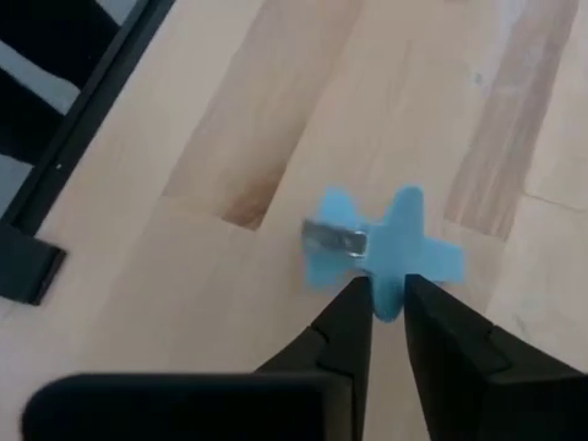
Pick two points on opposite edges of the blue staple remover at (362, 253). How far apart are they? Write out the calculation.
Actual size ~ 6.2 cm
Endpoints: (304, 255), (462, 252)
Apparent size = sqrt((462 - 304)**2 + (255 - 252)**2) = 158 px
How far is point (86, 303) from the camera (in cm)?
15.9
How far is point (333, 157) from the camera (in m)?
0.170
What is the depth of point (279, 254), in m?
0.160
